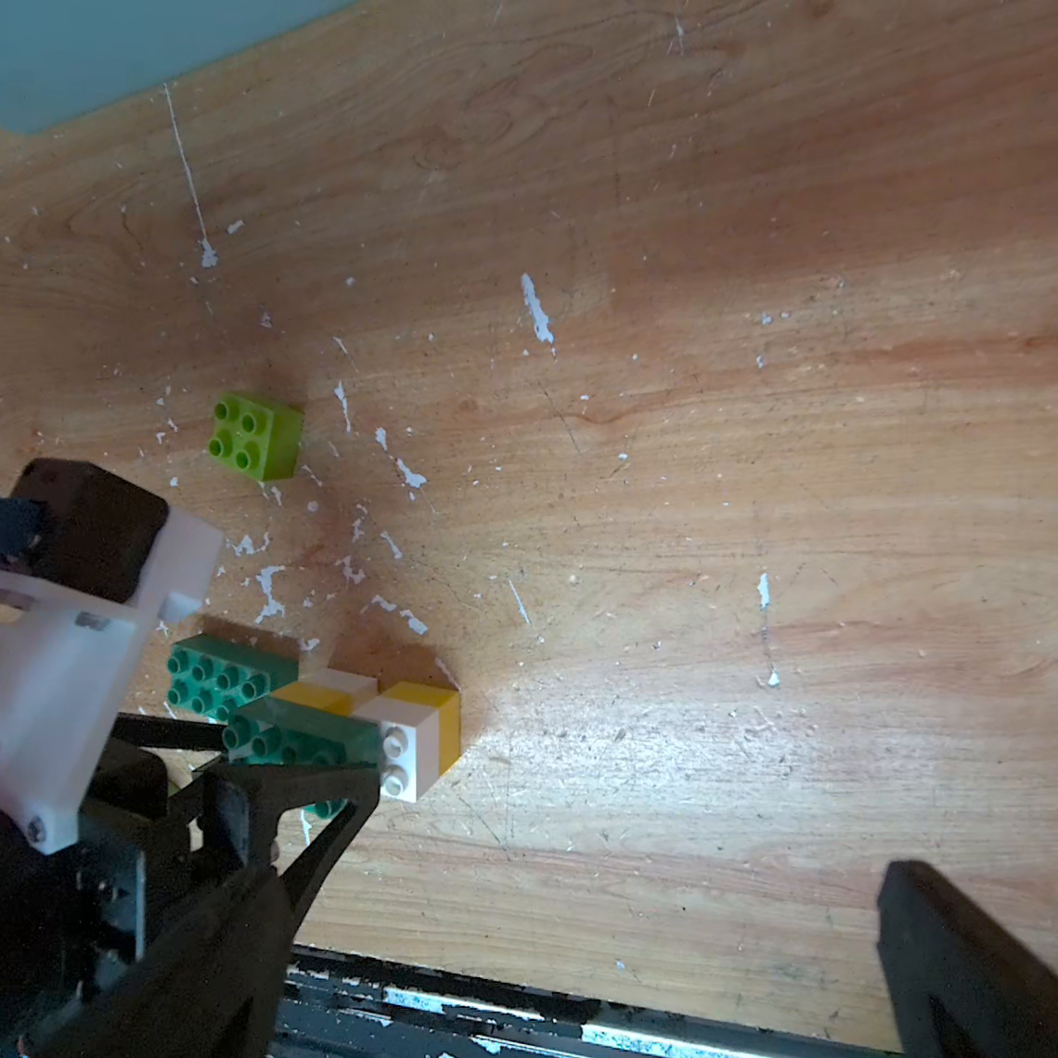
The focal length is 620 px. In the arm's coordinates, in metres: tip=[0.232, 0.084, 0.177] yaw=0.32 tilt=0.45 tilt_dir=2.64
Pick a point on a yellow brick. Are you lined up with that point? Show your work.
Yellow brick: at (301, 693)
Spot straight below the gripper: (715, 623)
Gap right in the picture ~ -0.175 m
Gap up in the picture ~ -0.038 m
Picture right, in the arm's axes = (cos(yaw), sin(yaw)) = (cos(0.32), sin(0.32)) = (0.949, 0.315)
Picture up, in the arm's axes = (-sin(yaw), cos(yaw)) = (-0.315, 0.949)
Move = gap right * picture right + gap up * picture up = -0.175 * (0.949, 0.315) + (-0.038) * (-0.315, 0.949) = (-0.154, -0.091) m
Goal = tip + move = (0.232, 0.084) + (-0.154, -0.091) = (0.078, -0.007) m
Length of the move = sqrt((-0.154)**2 + (-0.091)**2) = 0.179 m
Lined up (within 0.02 m)? 0.179 >= 0.02, so no
